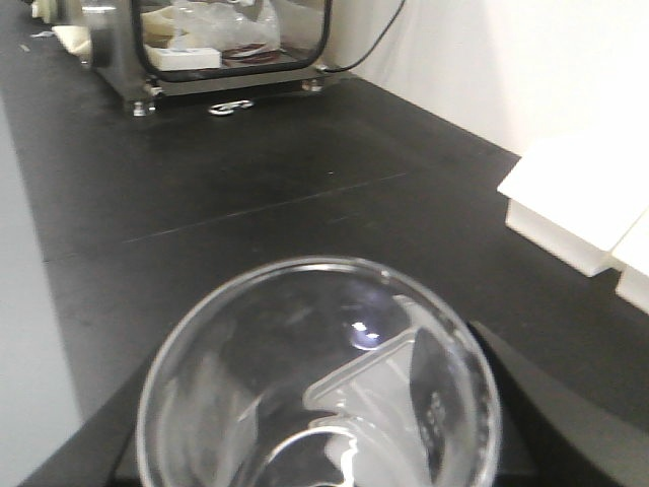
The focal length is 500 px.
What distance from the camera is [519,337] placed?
515mm

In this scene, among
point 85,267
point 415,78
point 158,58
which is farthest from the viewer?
point 415,78

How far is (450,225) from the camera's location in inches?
27.41

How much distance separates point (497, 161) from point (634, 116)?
0.215 metres

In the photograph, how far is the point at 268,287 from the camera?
0.375 ft

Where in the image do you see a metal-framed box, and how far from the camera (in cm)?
[232,42], 111.4 cm

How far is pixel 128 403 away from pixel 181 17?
108.6 cm

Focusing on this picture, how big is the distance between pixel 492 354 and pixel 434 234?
582 mm

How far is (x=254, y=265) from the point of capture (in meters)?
0.590

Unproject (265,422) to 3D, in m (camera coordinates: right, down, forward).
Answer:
(-0.014, 0.043, 0.114)

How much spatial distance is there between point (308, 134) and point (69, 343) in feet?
1.904

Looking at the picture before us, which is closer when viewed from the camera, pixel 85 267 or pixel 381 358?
pixel 381 358

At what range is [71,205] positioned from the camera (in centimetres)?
66.7

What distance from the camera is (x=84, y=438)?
8.1cm

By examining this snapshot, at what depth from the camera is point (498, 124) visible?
94.0cm

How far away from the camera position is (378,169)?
0.831 meters

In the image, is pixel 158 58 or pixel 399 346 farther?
pixel 158 58

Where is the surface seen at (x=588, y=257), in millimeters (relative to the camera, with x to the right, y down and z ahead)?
(311, 32, 599)
